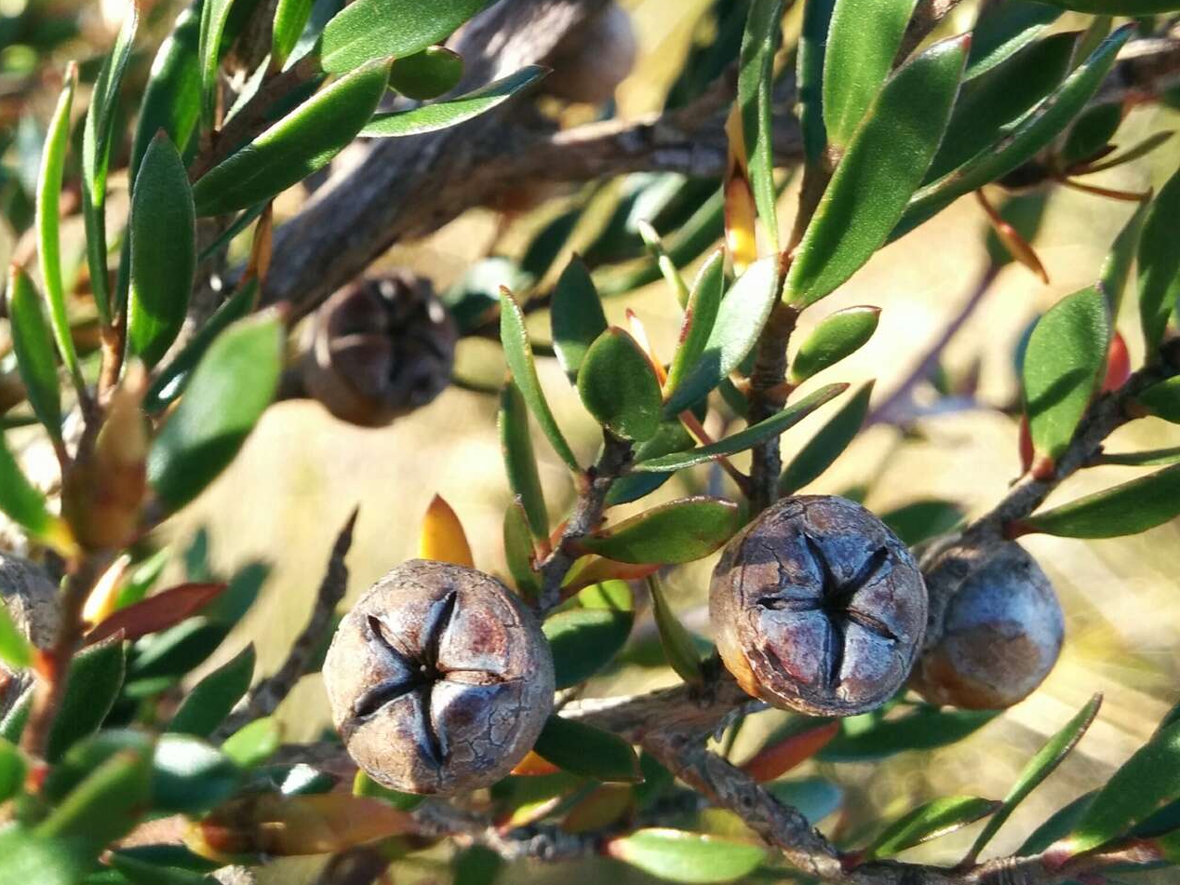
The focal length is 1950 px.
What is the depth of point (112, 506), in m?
0.055
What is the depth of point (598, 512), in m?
0.077
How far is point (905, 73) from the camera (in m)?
0.068
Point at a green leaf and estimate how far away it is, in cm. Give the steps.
Position in the image: (54, 219)
Opposite edges: (70, 66), (77, 379)
Span in the image = √((77 − 70)² + (379 − 66)²) = 313 px
Real span ≈ 1.2 cm
Distance = focal length × real span ÷ span in the image = 1950 × 1.2 ÷ 313 = 7.5 cm
